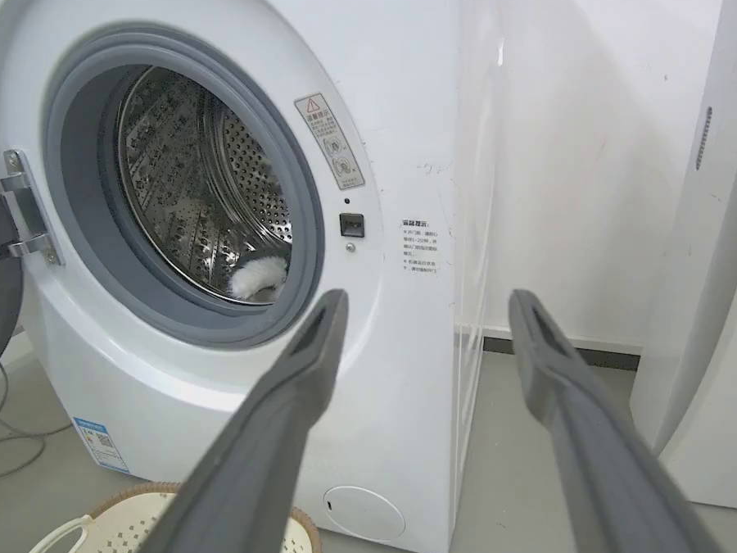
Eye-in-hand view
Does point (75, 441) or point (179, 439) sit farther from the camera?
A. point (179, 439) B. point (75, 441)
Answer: B.
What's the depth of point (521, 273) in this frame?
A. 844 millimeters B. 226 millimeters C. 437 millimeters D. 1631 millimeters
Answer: A.
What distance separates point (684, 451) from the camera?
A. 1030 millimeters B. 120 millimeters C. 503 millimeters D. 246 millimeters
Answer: C.
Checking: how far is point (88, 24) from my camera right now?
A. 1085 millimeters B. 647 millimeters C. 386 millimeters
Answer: C.
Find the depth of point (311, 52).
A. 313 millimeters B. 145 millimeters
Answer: A.
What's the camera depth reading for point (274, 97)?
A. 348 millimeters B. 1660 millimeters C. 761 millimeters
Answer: A.
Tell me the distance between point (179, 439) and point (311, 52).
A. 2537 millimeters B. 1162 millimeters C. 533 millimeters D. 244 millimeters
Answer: C.
